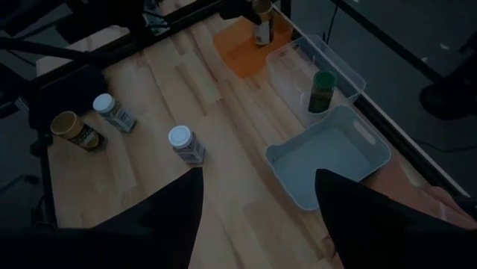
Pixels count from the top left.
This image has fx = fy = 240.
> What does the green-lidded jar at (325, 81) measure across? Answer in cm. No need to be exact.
4
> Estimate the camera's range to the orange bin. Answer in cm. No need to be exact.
67
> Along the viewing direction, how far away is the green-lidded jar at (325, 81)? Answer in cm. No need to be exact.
47
